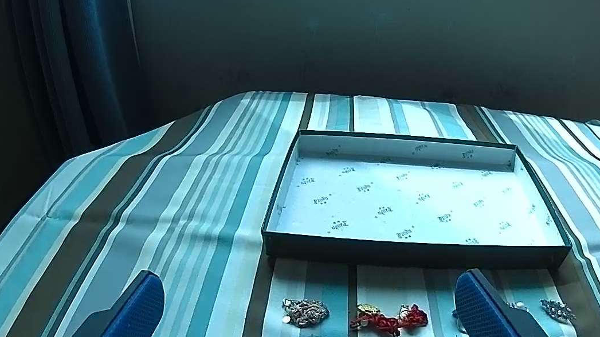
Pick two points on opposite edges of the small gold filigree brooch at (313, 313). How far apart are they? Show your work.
Actual size ≈ 3.8 cm
Opposite edges: (285, 312), (329, 314)
Apparent size = √((329 − 285)² + (314 − 312)²) = 44 px
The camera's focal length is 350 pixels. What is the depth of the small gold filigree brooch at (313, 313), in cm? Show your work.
Distance from the camera = focal length × actual size ÷ apparent size = 350 × 3.8 ÷ 44 = 30.2 cm
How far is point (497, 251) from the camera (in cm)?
30.6
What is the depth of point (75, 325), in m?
0.27
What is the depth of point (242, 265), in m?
0.34
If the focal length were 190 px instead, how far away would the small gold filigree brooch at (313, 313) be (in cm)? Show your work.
Distance from the camera = focal length × actual size ÷ apparent size = 190 × 3.8 ÷ 44 = 16.4 cm
